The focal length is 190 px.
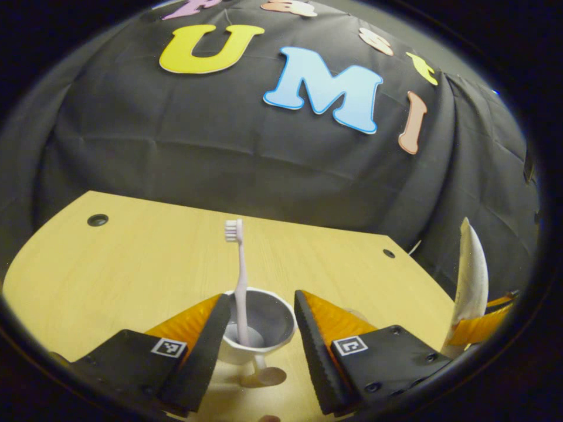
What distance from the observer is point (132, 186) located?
1.576 ft

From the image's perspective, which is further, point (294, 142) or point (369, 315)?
point (294, 142)

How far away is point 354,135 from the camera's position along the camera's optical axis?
57.9cm

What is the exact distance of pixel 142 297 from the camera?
0.199 meters

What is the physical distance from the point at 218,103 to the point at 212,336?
573mm

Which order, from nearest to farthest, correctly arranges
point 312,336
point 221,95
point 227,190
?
point 312,336 → point 221,95 → point 227,190

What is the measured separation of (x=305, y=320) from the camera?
101 millimetres

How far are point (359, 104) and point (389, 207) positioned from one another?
0.473 metres

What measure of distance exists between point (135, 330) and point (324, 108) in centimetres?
75.3

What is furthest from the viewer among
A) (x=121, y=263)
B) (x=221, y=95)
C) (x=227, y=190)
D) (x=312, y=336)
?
(x=227, y=190)

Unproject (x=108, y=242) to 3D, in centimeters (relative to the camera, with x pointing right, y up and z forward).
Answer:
(-34.7, -7.2, 25.5)

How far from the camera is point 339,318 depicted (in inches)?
3.86

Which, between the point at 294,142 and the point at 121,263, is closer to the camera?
the point at 121,263

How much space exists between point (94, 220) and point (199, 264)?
0.314 meters

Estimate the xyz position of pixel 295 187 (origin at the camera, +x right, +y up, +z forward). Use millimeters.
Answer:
(50, 91, 628)

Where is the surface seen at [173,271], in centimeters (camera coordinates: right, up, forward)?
(-18.6, -12.2, 27.3)

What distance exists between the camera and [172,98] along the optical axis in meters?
0.382

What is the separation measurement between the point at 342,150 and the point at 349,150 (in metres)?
0.028

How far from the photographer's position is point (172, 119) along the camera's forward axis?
1.364 feet

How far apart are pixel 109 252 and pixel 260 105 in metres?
0.573

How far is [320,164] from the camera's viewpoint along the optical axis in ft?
1.998

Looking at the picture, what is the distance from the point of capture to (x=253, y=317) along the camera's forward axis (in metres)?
0.208

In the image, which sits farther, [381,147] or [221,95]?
[381,147]
